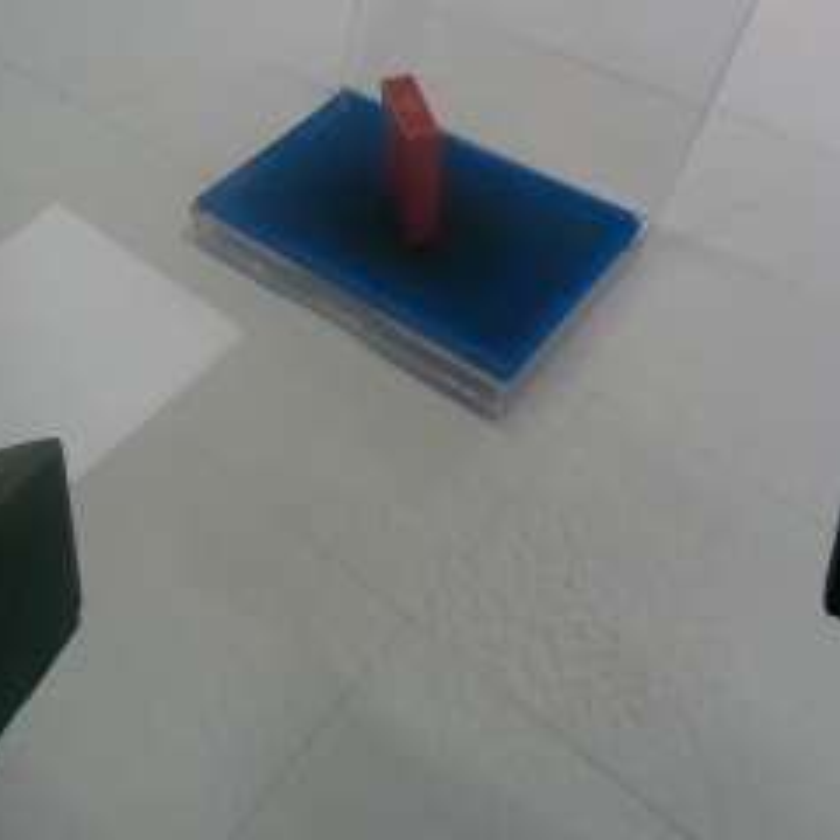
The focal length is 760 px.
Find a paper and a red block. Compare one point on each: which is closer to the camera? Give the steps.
Paper: at (54, 341), depth: about 25.8 cm
Red block: at (414, 138), depth: about 22.3 cm
Compare the depths: 22.3 < 25.8
Answer: red block
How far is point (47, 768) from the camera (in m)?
0.18
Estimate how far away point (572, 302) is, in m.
0.24
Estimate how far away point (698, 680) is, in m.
0.19
